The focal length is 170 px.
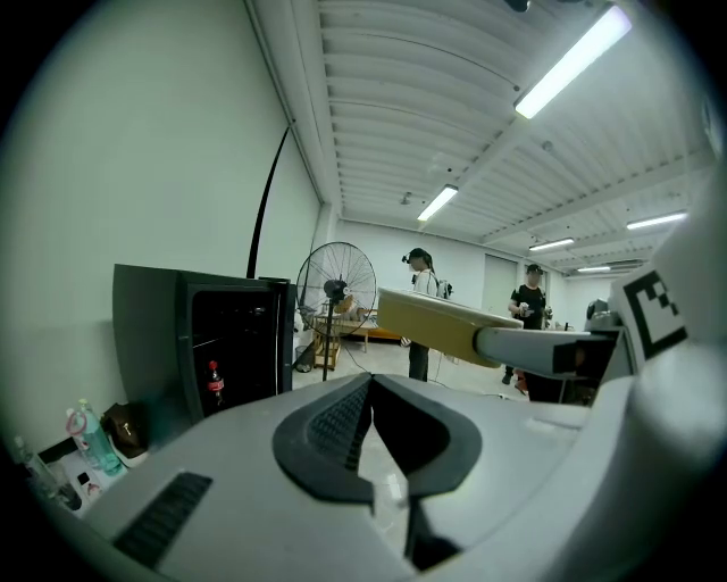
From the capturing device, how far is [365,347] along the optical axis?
293.3cm

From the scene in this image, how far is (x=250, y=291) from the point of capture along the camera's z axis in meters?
0.40

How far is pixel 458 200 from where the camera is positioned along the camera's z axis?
2.71m

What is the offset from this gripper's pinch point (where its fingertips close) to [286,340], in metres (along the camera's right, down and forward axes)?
(-0.295, 0.127, 0.462)

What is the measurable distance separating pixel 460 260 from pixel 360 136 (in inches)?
139.41

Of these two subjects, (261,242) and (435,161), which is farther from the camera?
(435,161)

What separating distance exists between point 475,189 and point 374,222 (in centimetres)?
224.2

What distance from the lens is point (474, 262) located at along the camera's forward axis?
13.181 ft

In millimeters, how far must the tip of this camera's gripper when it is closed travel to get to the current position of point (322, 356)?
2305

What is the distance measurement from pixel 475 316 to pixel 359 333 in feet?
10.13

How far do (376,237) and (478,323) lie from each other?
4050 millimetres

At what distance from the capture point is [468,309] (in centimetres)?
13.6

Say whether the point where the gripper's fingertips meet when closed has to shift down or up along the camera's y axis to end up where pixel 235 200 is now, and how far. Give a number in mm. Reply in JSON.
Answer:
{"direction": "up", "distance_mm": 641}

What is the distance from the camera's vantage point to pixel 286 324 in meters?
0.56

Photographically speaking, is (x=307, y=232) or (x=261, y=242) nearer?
(x=261, y=242)

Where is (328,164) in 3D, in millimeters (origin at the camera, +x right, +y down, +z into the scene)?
(-548, -1837, 2131)

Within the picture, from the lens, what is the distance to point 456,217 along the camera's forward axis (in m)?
3.33

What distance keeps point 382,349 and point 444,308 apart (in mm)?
3119

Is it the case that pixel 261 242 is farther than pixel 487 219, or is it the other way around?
pixel 487 219

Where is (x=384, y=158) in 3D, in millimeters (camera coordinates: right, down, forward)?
(257, -1904, 2106)

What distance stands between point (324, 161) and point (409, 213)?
88.49 inches

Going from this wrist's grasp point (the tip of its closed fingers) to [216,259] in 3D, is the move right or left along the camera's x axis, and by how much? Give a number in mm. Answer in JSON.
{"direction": "left", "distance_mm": 898}

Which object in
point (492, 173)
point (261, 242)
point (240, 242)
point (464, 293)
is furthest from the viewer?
point (464, 293)

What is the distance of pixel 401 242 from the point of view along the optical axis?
397.2 centimetres

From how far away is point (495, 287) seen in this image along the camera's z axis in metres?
4.01

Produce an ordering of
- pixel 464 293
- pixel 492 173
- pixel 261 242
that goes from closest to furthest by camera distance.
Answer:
pixel 261 242 → pixel 492 173 → pixel 464 293

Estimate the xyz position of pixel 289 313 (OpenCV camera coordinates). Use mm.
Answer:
(-271, 79, 566)
